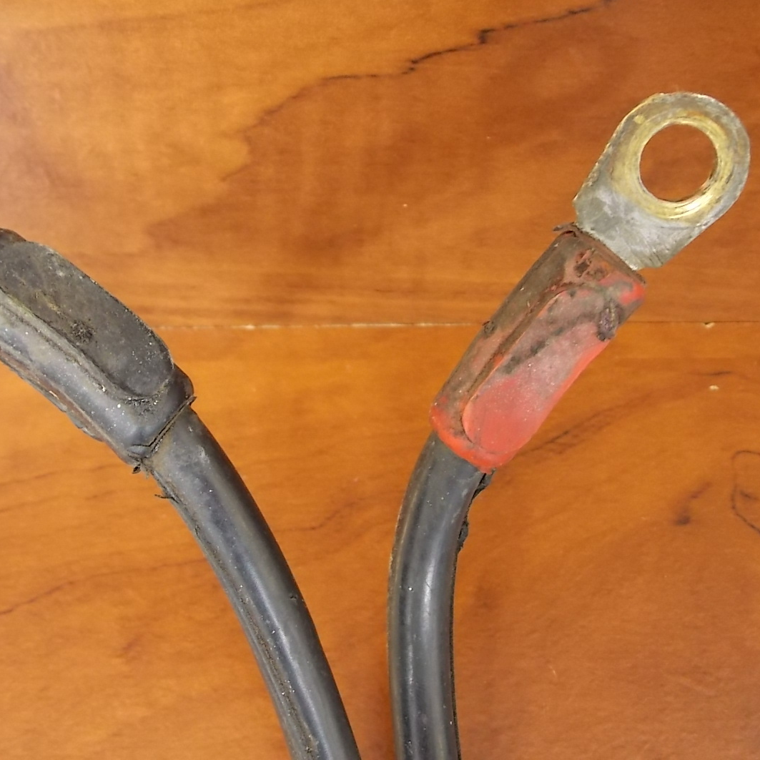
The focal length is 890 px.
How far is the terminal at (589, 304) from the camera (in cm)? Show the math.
Edge pixels: (725, 105), (439, 438)
Physical span ≈ 6.2 cm
Span in pixels = √((725 - 439)² + (438 - 105)²) = 439 px
Distance from the camera = focal length · physical span / span in pixels = 890 · 6.2 / 439 = 12.6 cm
